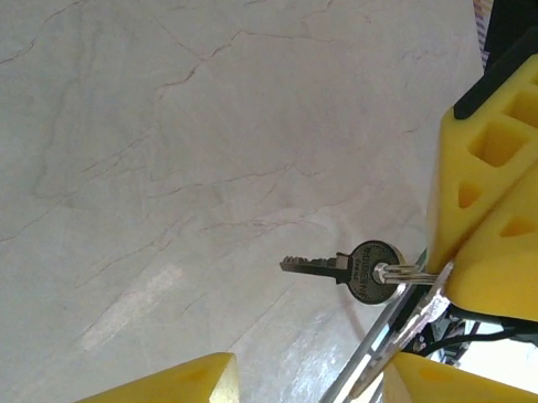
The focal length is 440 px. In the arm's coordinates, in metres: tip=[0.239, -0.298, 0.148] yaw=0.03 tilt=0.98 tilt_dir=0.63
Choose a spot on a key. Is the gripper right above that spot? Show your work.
Key: pixel (354, 269)
Spot straight below the gripper: (59, 306)
Offset right in the picture ≈ 0.017 m
Offset up in the picture ≈ 0.022 m
Picture right, in the arm's axes = (cos(yaw), sin(yaw)) = (cos(0.03), sin(0.03)) = (1.000, 0.030)
Picture up, in the arm's axes = (-sin(yaw), cos(yaw)) = (-0.030, 1.000)
Move = offset right × picture right + offset up × picture up = 0.017 × (1.000, 0.030) + 0.022 × (-0.030, 1.000) = (0.016, 0.023) m
Target = tip + move = (0.239, -0.298) + (0.016, 0.023) = (0.255, -0.275) m
Length of the move = √(0.016² + 0.023²) = 0.028 m
Lined up (within 0.02 m)? 0.028 ≥ 0.02, so no
